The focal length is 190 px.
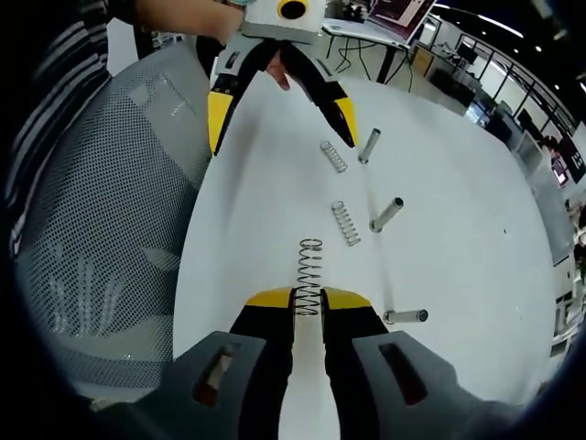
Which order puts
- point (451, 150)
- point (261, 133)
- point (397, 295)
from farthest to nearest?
point (451, 150) > point (261, 133) > point (397, 295)

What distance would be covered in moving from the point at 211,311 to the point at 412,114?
0.606m

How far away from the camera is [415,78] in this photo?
2.890 metres

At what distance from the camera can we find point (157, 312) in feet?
0.473

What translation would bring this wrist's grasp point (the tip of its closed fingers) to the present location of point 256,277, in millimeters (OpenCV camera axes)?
(-48, 3, 53)

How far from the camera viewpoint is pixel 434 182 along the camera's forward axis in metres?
0.292

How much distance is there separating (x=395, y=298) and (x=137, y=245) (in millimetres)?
284

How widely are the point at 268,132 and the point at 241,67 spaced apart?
0.177 metres

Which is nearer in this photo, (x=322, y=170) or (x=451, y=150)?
(x=322, y=170)

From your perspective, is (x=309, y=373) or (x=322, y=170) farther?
(x=322, y=170)

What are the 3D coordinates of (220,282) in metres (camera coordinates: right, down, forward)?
(-0.080, 0.070, 0.169)

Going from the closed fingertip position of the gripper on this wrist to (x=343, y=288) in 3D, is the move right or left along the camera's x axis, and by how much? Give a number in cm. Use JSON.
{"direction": "right", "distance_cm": 3.9}

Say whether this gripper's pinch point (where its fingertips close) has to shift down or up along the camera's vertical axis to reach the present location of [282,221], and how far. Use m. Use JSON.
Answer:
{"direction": "up", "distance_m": 0.051}

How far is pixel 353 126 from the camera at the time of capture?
165 millimetres

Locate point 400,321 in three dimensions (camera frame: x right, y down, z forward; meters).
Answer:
(0.092, 0.103, 0.143)

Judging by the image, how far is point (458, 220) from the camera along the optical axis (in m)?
0.255

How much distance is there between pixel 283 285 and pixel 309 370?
0.091 meters

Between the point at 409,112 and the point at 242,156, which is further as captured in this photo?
the point at 409,112

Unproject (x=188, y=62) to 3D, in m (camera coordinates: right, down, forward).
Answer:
(-0.174, -0.227, 0.192)

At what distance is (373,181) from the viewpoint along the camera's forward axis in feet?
0.873

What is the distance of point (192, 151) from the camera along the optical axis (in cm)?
23.8

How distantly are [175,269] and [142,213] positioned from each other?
0.078 m

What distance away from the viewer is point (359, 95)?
1.400ft

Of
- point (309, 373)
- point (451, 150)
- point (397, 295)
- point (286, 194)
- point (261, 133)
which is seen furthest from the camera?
point (451, 150)

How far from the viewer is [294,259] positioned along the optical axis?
0.193m

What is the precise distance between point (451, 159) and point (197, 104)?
54.1 cm

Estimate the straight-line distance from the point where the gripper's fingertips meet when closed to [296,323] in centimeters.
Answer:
5.4
